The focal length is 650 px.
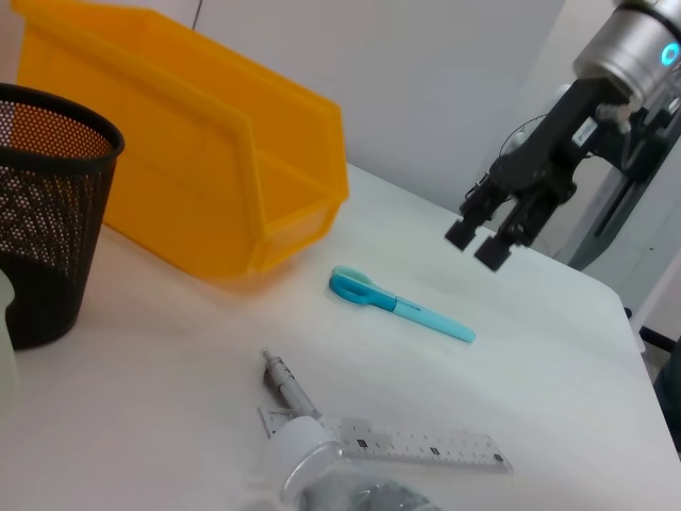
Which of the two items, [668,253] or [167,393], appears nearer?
[167,393]

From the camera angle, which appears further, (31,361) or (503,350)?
(503,350)

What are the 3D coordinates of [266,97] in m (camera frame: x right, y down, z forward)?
(-0.051, -0.123, 0.497)

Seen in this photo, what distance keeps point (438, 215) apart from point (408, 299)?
0.803 feet

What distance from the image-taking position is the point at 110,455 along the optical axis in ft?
0.922

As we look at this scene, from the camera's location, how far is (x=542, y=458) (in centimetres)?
40.3

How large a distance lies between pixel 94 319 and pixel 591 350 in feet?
1.391

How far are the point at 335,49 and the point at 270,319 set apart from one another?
0.472 meters

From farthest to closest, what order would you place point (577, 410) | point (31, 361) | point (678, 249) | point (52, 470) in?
point (678, 249) → point (577, 410) → point (31, 361) → point (52, 470)

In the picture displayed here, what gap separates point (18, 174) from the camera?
268mm

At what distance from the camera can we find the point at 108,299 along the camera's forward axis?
0.376 m

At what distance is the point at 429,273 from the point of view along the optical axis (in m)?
0.590

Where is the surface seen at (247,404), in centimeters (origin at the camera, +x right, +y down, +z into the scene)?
(-4.5, 7.7, 34.3)

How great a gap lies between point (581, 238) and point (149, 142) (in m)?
1.833

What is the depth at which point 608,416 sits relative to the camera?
48.1 cm

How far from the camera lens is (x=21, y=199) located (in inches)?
10.89

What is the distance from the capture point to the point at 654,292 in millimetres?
1920

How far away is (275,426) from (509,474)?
15.0 cm

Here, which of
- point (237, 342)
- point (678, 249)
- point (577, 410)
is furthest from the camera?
point (678, 249)

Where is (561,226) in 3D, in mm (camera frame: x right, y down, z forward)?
(760, -107, 2174)

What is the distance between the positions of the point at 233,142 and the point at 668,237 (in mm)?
1787

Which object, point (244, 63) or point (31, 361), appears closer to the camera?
point (31, 361)

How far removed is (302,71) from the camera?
31.70 inches
